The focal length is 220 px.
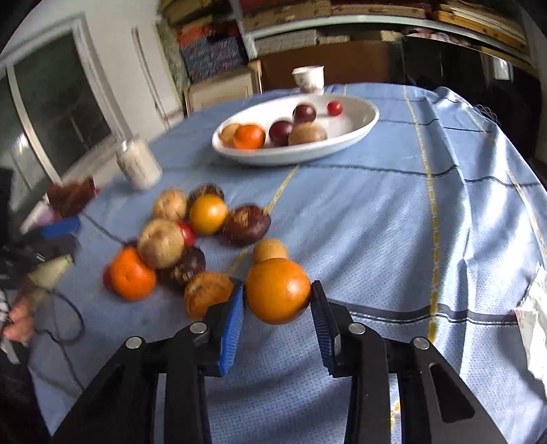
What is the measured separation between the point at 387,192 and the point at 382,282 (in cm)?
10.0

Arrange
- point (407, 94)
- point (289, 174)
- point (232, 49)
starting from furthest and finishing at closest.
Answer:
1. point (232, 49)
2. point (407, 94)
3. point (289, 174)

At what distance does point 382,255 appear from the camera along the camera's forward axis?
0.491 feet

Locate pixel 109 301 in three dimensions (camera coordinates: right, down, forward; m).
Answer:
(-0.177, 0.083, 0.178)

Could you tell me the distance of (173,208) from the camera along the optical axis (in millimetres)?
224

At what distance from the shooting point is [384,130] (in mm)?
290

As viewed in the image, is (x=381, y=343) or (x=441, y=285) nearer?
(x=381, y=343)

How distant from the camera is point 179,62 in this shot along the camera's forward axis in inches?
51.60

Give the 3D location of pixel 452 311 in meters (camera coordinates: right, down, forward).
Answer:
(0.114, 0.056, 0.097)

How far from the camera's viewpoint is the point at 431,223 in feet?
0.503

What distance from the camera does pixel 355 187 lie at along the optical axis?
0.211m

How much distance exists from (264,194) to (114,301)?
0.203 metres

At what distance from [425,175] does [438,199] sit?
0.042 m

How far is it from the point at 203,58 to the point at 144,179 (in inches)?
61.08

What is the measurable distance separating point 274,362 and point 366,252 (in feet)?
0.334

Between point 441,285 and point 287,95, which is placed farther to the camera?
point 287,95

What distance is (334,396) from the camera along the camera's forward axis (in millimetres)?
90

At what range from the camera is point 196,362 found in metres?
0.058

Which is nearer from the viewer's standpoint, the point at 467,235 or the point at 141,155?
the point at 467,235

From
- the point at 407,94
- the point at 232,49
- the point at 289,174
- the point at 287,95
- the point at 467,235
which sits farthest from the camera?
the point at 232,49

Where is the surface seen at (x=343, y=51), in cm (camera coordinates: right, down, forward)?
(38.2, -96.6, 92.1)

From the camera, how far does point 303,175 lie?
0.247 metres

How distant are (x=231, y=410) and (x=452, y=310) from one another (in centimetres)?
14.9
